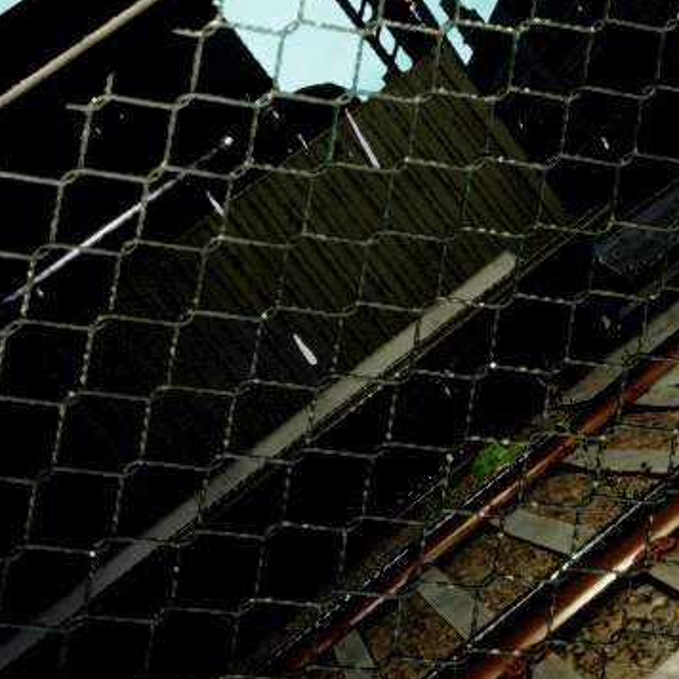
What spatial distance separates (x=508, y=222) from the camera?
7.66 m

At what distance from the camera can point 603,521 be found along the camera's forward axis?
142 inches

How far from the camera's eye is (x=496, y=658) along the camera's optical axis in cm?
262

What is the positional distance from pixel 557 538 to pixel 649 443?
1103 mm

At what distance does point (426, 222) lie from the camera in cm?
756

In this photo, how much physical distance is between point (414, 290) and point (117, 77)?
8465mm

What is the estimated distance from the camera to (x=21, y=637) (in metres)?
6.06

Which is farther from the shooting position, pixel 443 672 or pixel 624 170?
pixel 624 170

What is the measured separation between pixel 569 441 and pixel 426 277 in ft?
9.91

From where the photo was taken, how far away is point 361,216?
7477 millimetres

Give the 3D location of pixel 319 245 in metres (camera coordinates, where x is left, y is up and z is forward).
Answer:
(0.23, 1.03, 7.36)

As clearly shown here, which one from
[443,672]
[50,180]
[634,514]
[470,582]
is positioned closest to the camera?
[50,180]

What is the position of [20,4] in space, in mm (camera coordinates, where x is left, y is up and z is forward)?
(5857, 5972, 12361)

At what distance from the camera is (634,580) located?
9.04 feet

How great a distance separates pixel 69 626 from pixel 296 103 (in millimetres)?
11427

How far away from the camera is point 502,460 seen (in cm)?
477

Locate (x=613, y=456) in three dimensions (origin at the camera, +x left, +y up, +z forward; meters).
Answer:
(-1.96, -0.86, 4.31)

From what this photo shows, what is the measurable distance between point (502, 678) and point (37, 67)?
13368 mm

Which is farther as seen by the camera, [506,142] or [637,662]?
[506,142]

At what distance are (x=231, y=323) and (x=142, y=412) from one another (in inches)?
56.2

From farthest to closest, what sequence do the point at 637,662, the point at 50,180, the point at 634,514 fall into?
the point at 634,514 > the point at 637,662 > the point at 50,180

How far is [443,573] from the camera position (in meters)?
4.58

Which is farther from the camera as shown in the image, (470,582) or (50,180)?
(470,582)
